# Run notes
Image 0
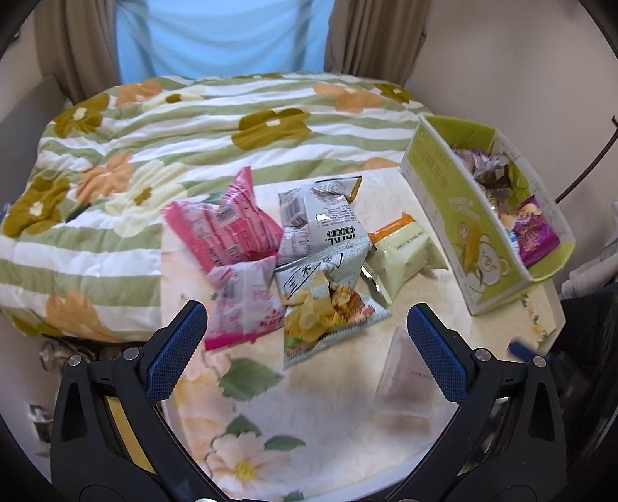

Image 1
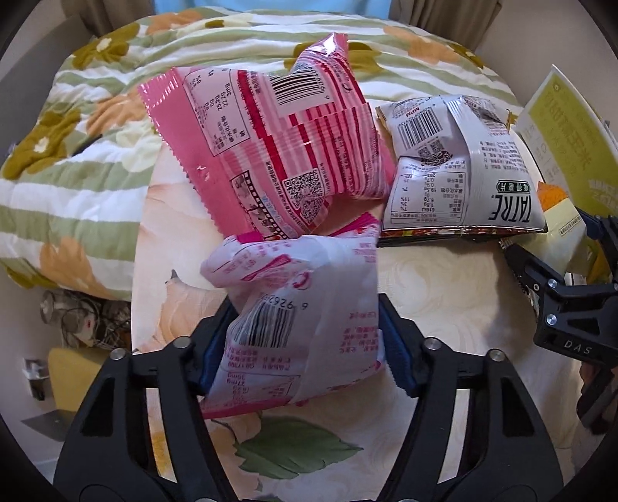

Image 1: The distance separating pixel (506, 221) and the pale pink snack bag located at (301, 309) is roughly 0.13 meters.
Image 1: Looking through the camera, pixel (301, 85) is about 0.08 meters away.
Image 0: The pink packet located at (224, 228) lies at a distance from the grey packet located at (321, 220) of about 0.11 meters.
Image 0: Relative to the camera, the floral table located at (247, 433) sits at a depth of 0.19 meters.
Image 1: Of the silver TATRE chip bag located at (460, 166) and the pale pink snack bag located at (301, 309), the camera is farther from the silver TATRE chip bag.
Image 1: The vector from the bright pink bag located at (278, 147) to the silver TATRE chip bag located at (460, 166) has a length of 0.10 meters.
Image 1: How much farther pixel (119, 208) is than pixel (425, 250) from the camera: 0.22 meters.
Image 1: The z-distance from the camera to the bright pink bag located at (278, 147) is 0.09 meters.
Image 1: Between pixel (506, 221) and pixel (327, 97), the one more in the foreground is pixel (327, 97).
